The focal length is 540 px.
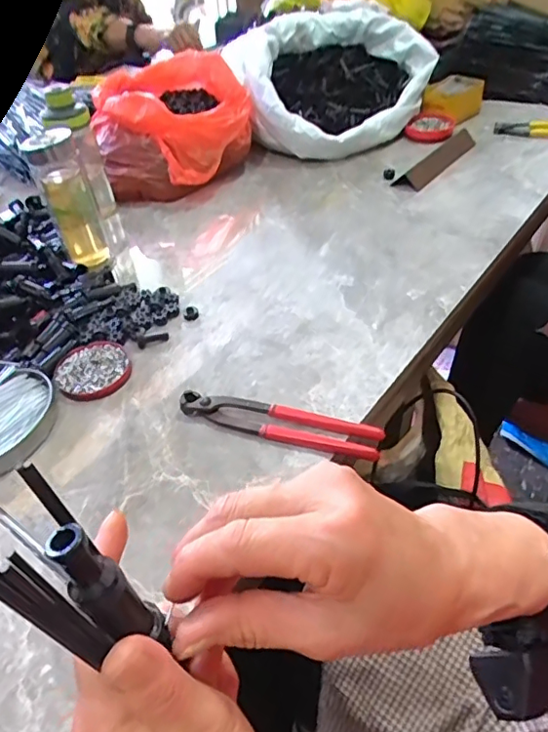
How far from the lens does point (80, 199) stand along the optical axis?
27.26 inches

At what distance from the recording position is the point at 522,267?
2.957 ft

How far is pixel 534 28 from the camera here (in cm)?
102.4

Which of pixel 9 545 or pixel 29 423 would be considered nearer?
pixel 9 545

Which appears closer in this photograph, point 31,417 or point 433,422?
point 31,417

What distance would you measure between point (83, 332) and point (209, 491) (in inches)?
10.85

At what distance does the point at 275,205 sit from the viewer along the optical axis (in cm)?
84.7

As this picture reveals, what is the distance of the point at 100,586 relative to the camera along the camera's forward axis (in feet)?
0.623

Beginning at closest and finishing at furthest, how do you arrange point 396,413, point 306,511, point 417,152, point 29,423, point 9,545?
point 306,511 → point 9,545 → point 29,423 → point 396,413 → point 417,152

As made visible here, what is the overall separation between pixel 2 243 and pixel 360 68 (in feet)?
2.411

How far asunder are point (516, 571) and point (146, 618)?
0.551 feet

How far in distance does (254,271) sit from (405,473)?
0.345 meters

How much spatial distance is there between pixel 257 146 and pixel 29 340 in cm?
59.5

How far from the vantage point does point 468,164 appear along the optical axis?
0.911m

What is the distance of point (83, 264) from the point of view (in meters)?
0.744

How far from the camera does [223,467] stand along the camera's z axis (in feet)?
1.659

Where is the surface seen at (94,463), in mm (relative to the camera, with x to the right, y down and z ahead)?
(-173, 93, 521)

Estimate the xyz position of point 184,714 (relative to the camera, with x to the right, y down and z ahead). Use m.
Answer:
(-0.033, 0.128, 0.199)

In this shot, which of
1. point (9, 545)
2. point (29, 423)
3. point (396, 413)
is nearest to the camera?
point (9, 545)

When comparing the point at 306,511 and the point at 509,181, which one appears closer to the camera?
the point at 306,511

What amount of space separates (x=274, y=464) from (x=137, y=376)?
0.198m

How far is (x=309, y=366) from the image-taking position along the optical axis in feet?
1.924

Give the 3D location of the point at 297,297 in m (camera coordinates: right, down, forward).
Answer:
(0.030, -0.086, 0.677)
